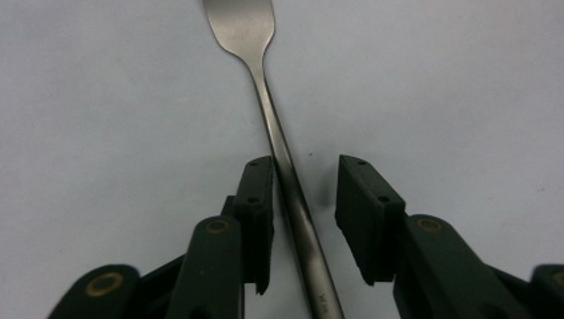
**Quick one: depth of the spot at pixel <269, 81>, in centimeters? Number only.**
10.8

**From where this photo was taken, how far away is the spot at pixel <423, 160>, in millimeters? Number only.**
115

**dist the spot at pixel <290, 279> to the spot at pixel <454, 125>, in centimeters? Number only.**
9.0

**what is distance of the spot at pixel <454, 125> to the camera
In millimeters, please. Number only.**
115

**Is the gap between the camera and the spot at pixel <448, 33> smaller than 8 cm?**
No

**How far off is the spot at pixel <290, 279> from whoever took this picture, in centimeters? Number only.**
11.5

